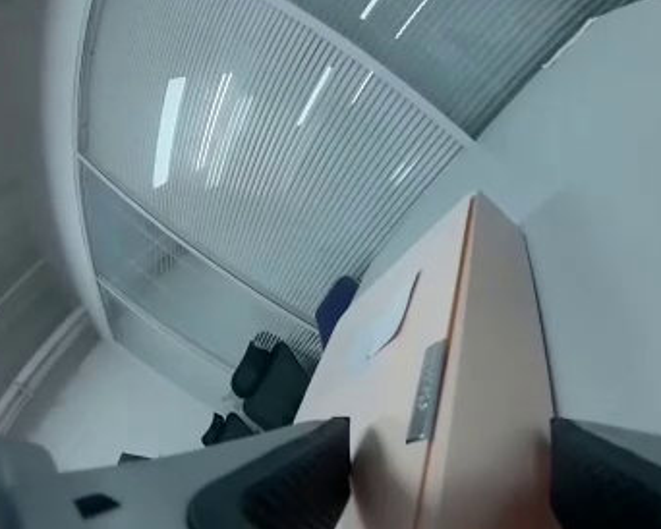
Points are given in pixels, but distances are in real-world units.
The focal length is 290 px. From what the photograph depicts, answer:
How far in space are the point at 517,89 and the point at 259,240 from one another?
1.046 metres

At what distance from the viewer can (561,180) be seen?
18.9 cm

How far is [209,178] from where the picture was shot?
3.842 feet

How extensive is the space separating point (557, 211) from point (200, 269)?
1602 mm

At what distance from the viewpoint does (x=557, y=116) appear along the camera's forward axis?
0.273m

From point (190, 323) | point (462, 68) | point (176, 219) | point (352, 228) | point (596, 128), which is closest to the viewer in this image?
point (596, 128)

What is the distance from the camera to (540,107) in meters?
0.359

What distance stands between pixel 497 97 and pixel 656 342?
800 mm

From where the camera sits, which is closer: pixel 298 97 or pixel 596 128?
pixel 596 128

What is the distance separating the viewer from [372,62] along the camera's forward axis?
2.293ft

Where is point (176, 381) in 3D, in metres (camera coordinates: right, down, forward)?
(-1.542, 1.079, 2.794)

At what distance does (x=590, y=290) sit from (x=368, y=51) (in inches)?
33.20

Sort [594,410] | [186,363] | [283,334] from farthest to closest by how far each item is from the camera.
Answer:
1. [186,363]
2. [283,334]
3. [594,410]

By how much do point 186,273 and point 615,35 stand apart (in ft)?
6.065

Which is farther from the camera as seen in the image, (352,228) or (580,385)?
(352,228)

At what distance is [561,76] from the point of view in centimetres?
35.3

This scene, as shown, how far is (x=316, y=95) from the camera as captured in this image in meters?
0.838

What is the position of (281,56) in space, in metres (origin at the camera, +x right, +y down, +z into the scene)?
(-0.182, -0.606, 0.813)

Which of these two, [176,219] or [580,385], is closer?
[580,385]

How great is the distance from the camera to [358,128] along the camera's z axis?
840mm

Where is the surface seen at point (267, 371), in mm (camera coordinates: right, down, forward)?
(-361, 572, 1610)

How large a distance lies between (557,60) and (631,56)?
37.4 centimetres

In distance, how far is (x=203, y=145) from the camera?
1102mm
